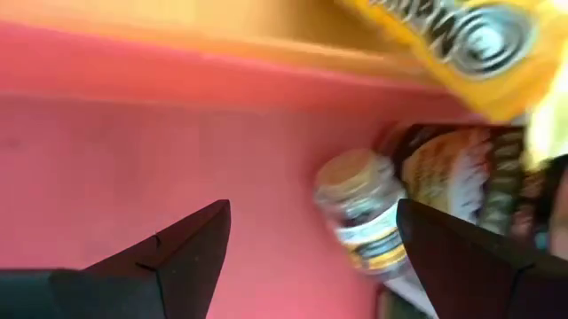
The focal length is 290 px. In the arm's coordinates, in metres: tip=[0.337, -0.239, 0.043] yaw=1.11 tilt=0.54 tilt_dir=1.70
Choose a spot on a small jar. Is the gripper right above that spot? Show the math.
Small jar: at (364, 217)
Going straight down, the gripper lands at: (270, 192)
Offset right in the image: about 0.028 m
Offset up in the image: about -0.007 m
Image right, in the arm's axes = (cos(yaw), sin(yaw)) = (cos(1.11), sin(1.11)) = (0.445, 0.896)
Image up, in the arm's axes = (-sin(yaw), cos(yaw)) = (-0.896, 0.445)
Move = offset right * image right + offset up * image up = 0.028 * (0.445, 0.896) + (-0.007) * (-0.896, 0.445) = (0.019, 0.022) m
Target = tip + move = (0.337, -0.239) + (0.019, 0.022) = (0.356, -0.217) m
Distance to move = sqrt(0.019^2 + 0.022^2) = 0.029 m
Lined up (within 0.02 m)? 0.029 >= 0.02, so no
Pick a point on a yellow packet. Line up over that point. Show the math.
Yellow packet: at (444, 35)
Going straight down, the gripper lands at: (270, 192)
Offset right in the image: about 0.006 m
Offset up in the image: about 0.051 m
Image right, in the arm's axes = (cos(yaw), sin(yaw)) = (cos(1.11), sin(1.11)) = (0.445, 0.896)
Image up, in the arm's axes = (-sin(yaw), cos(yaw)) = (-0.896, 0.445)
Move = offset right * image right + offset up * image up = 0.006 * (0.445, 0.896) + 0.051 * (-0.896, 0.445) = (-0.043, 0.028) m
Target = tip + move = (0.337, -0.239) + (-0.043, 0.028) = (0.294, -0.211) m
Distance to move = sqrt((-0.043)^2 + 0.028^2) = 0.051 m
Lined up before moving (within 0.02 m)? 0.051 >= 0.02, so no
